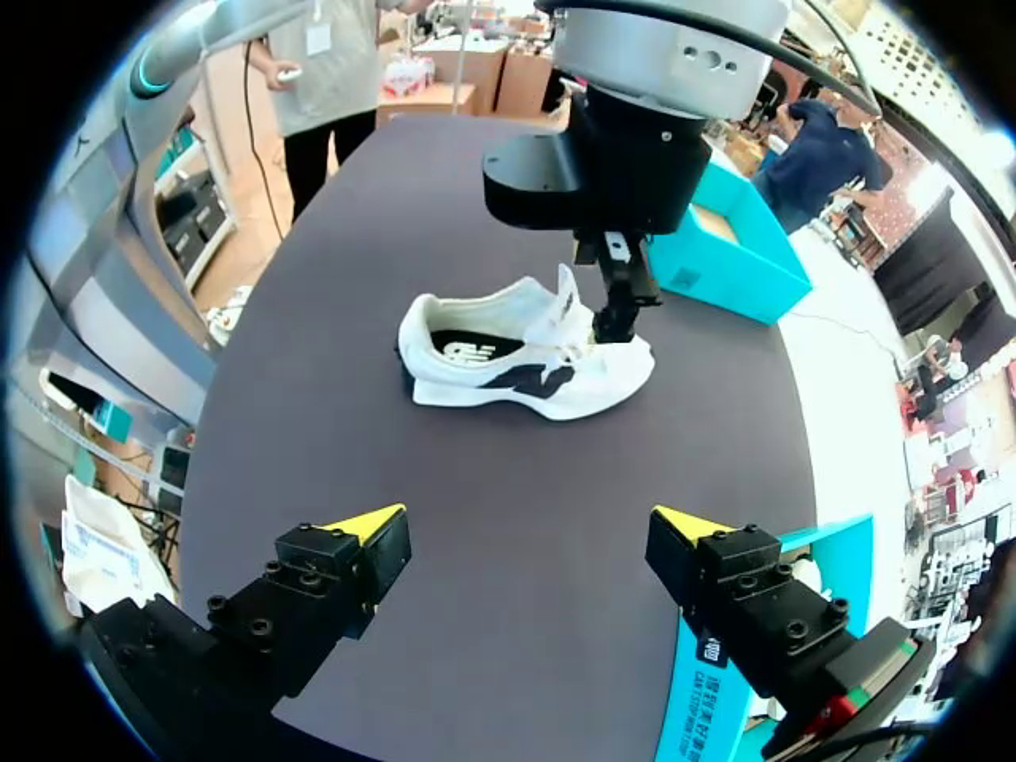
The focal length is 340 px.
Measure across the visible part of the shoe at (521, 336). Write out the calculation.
Real span ≈ 14.4 cm
Opposite edges: (510, 285), (539, 415)
Span in pixels = sqrt((539 - 510)^2 + (415 - 285)^2) = 133 px
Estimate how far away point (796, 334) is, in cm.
57.9
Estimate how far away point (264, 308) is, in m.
0.36
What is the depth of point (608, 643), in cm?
28.8
